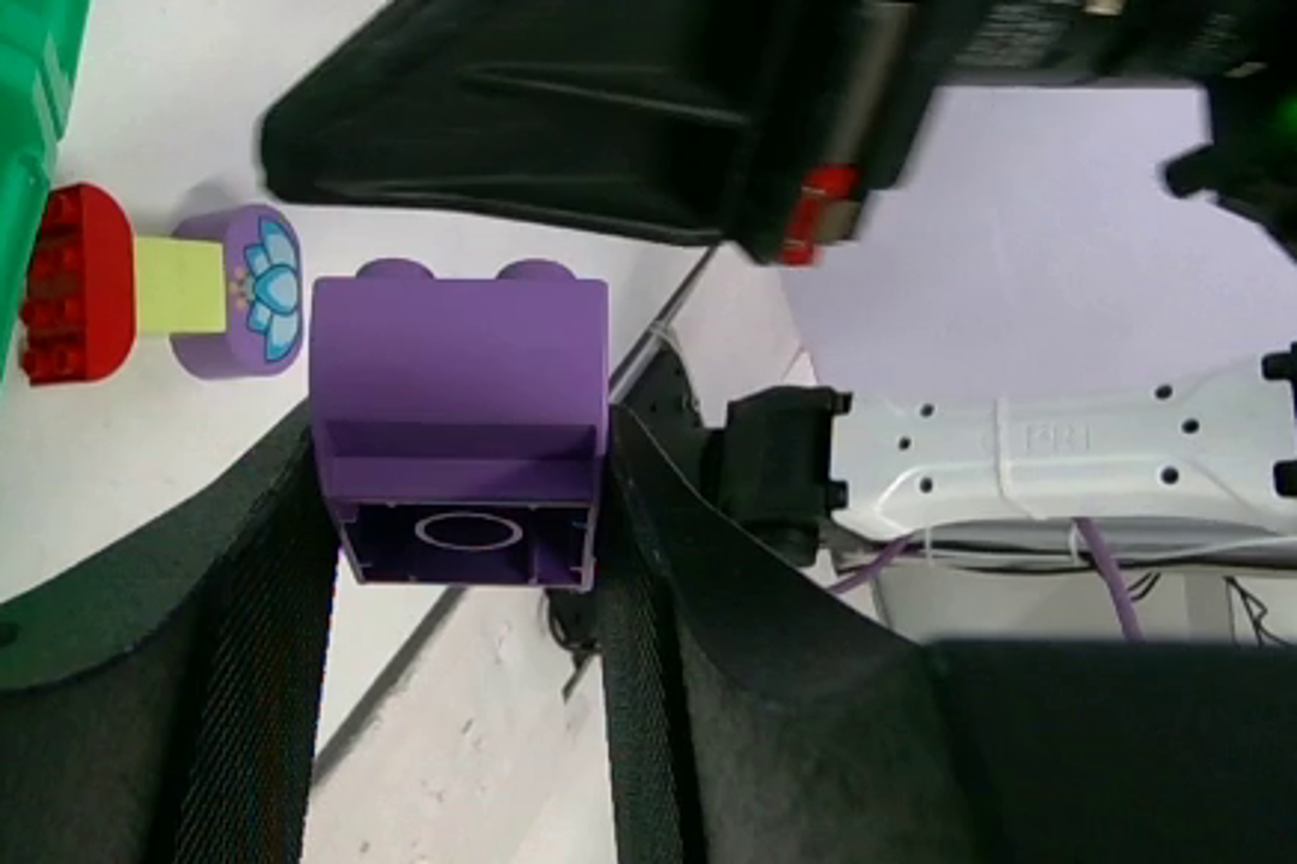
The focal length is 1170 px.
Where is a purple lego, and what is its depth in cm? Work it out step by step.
Location: (461, 390)
Opposite edges: (313, 424), (606, 424)
Span in pixels = 606 − 313 = 293 px
Actual span ≈ 3.1 cm
Depth = focal length × actual span ÷ span in pixels = 1170 × 3.1 ÷ 293 = 12.4 cm
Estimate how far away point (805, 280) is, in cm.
88.6
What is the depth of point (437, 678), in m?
0.52
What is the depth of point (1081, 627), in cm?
88.8
